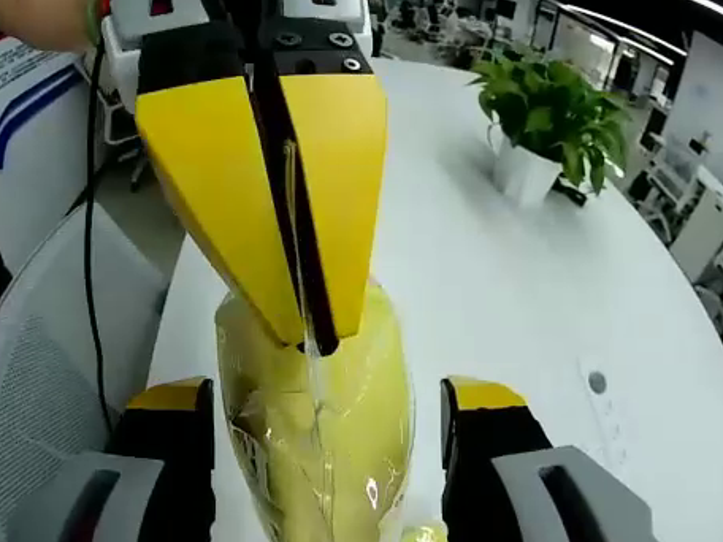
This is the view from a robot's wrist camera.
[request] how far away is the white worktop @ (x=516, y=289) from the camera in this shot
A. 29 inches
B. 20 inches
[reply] B
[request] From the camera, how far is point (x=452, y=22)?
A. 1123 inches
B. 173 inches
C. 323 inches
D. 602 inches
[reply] B
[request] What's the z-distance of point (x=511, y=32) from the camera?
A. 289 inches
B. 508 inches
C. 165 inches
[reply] C
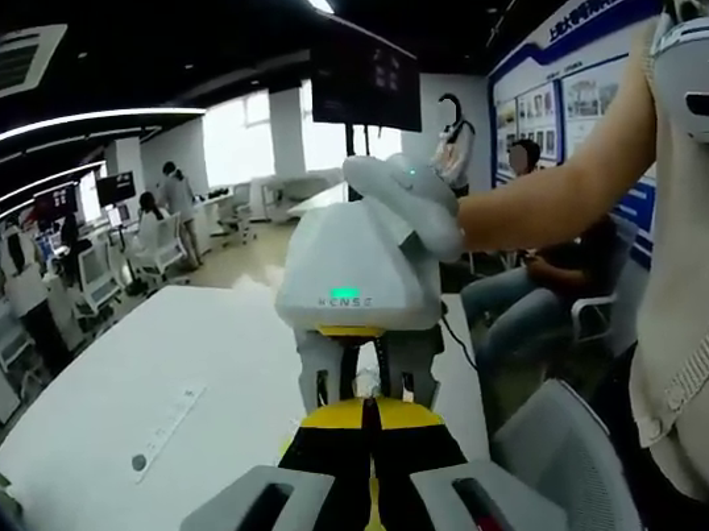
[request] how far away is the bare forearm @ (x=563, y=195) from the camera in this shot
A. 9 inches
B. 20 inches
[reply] A
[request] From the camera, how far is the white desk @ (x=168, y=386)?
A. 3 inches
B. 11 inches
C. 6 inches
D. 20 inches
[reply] D
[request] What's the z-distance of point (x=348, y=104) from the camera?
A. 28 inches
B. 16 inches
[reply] A
